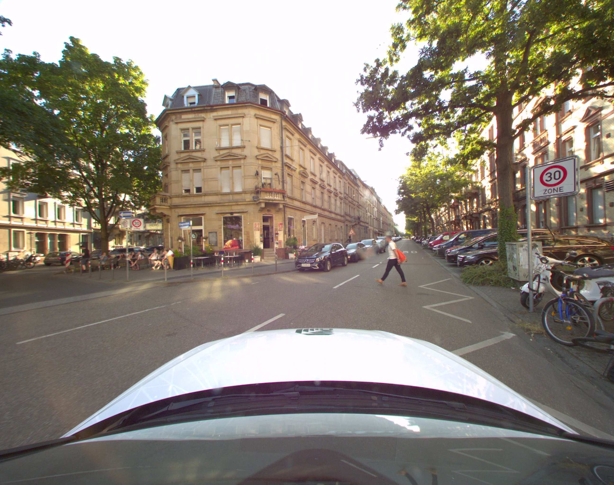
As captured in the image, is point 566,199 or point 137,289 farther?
point 566,199

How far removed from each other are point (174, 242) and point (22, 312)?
42.8ft

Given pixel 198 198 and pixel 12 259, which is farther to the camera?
pixel 12 259

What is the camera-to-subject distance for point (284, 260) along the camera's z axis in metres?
18.5

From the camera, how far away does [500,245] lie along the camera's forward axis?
7.84 meters

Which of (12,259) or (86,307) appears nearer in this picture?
(86,307)

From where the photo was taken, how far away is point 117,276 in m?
12.8

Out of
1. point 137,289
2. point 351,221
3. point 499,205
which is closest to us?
point 499,205

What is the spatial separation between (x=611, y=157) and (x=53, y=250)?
160 feet

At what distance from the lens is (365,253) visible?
1883 centimetres

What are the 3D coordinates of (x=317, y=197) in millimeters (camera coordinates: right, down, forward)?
(750, -5163, 27370)

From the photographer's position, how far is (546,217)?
18321 millimetres

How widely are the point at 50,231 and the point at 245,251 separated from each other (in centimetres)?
2638

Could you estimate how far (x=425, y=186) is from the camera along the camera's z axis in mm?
18518

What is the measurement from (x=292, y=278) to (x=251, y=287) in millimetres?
2287

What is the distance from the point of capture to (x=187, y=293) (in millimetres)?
7832

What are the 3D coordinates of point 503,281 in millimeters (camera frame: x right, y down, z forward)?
(5713, 1190, 6828)

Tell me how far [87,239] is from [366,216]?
171ft

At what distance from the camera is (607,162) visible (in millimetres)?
12588

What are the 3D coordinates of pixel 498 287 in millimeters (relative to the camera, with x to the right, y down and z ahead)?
(5316, 1313, 6533)

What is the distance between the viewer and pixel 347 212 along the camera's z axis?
4029 cm

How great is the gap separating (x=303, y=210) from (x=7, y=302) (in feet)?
62.2

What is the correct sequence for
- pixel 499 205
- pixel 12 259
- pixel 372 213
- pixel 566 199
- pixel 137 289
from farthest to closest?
pixel 372 213
pixel 12 259
pixel 566 199
pixel 137 289
pixel 499 205
